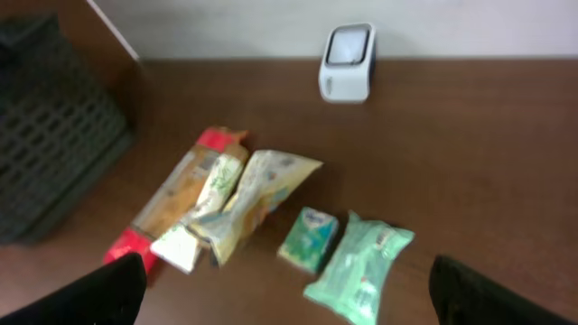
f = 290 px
**How close are the fingertips to the green box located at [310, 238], distance-wise, in centimetres? Answer in JSON.**
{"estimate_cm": 28.9}

**fingers to the wipes pack how far
Report lengths in centimetres. Answer in JSON.**
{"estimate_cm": 25.7}

